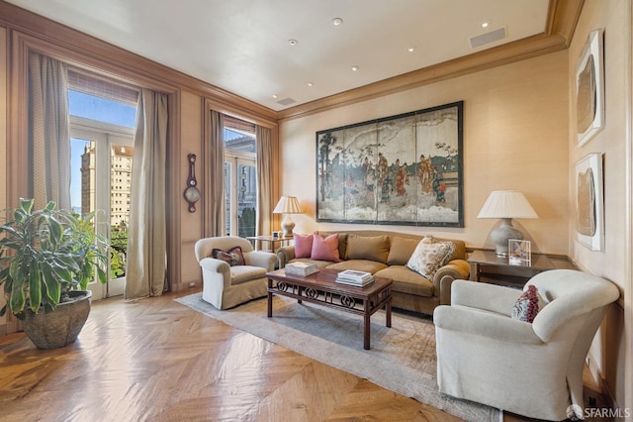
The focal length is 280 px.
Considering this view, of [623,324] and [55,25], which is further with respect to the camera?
[55,25]

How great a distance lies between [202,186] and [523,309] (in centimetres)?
430

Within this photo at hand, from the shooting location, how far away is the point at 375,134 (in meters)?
4.51

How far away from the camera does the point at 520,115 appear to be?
338 centimetres

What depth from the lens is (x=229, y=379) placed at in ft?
6.92

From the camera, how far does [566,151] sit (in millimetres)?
3141

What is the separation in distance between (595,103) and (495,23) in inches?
59.0

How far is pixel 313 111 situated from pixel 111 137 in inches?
126

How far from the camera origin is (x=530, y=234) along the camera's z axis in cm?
334

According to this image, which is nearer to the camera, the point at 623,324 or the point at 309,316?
the point at 623,324

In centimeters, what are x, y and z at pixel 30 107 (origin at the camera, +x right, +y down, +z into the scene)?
(-301, -109, 298)

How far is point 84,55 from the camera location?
326cm

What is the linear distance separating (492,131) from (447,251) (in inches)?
64.5

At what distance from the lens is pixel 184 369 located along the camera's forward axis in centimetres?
224

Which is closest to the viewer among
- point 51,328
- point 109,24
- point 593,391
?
point 593,391

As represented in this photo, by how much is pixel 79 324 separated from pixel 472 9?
15.6ft

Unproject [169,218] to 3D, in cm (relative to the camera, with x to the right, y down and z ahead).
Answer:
(-219, 11, 422)

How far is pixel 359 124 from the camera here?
468 cm

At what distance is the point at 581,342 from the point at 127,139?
519 cm

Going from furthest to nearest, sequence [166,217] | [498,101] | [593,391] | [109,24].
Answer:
[166,217] > [498,101] > [109,24] > [593,391]

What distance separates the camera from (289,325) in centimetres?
303

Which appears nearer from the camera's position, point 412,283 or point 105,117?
point 412,283

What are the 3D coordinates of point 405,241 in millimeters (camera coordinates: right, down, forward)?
(1236, 421, 3959)
